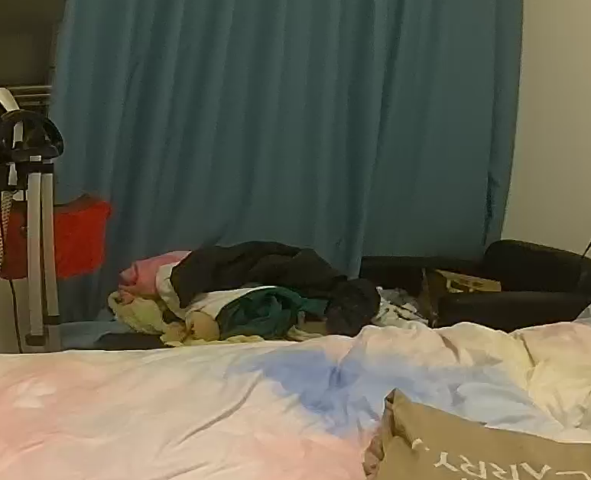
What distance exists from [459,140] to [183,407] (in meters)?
1.92

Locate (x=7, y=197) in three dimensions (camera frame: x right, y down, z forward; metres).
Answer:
(-0.767, -0.142, 1.406)

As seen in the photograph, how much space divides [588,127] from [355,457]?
2017 mm

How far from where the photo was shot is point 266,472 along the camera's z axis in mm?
626

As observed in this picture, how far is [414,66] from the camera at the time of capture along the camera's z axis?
2235mm

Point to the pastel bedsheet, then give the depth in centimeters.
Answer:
[21, 440], 63.8 centimeters

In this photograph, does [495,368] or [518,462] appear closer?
[518,462]

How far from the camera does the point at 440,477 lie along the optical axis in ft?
1.89

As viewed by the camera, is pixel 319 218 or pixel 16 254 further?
pixel 319 218

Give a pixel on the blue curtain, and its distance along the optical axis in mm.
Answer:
(296, 81), 2044 mm

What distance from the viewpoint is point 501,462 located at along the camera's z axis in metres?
0.61

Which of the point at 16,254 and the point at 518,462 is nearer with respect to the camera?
the point at 518,462

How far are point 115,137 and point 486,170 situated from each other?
5.079 ft

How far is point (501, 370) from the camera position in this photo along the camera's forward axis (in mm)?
958

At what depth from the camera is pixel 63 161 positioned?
180.9 cm

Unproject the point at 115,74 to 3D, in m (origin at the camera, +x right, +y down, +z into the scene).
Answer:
(-0.595, -0.569, 1.808)

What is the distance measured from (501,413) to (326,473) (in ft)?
1.04

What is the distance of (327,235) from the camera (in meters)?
2.17

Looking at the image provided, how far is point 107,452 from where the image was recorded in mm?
633
